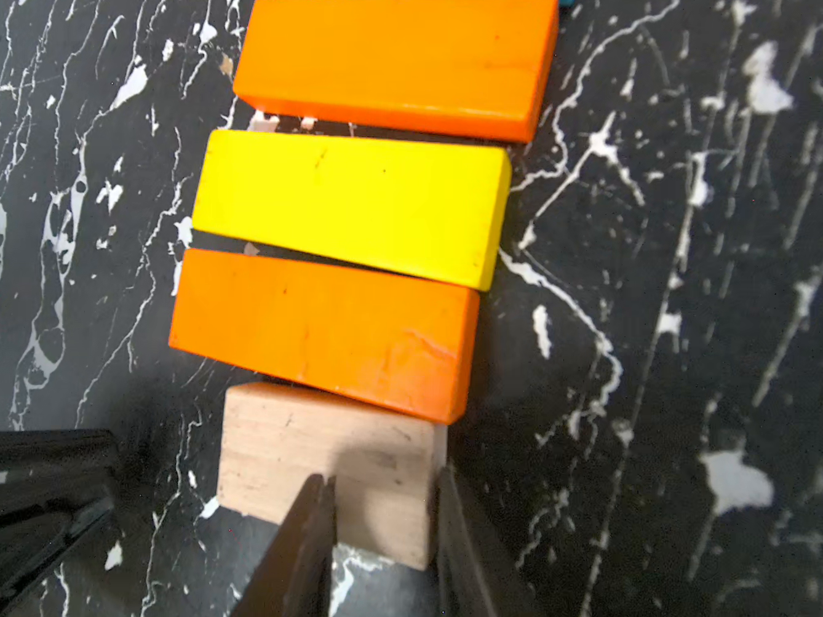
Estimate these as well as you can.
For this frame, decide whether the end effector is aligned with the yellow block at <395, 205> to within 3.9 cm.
No.
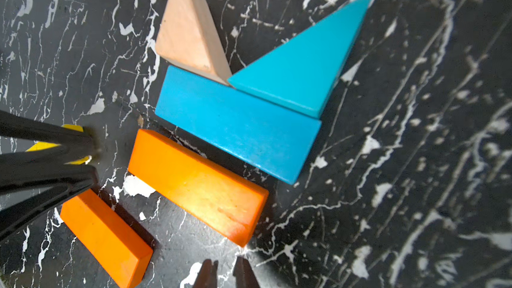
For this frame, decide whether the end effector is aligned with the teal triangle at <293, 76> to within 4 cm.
No.
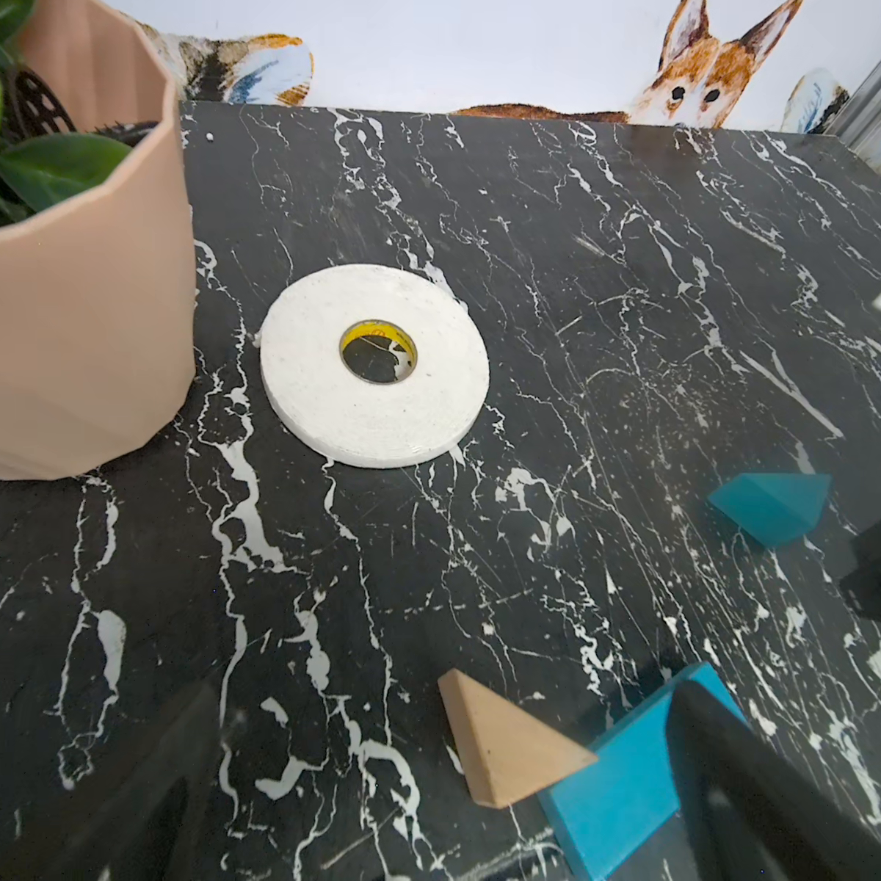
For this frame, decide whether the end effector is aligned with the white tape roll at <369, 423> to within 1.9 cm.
No.
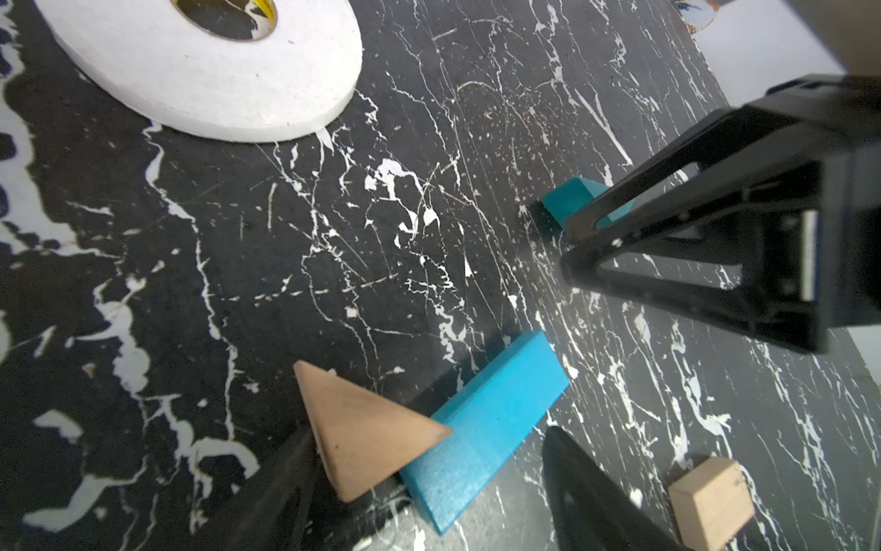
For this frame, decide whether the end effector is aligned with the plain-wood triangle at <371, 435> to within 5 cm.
Yes.
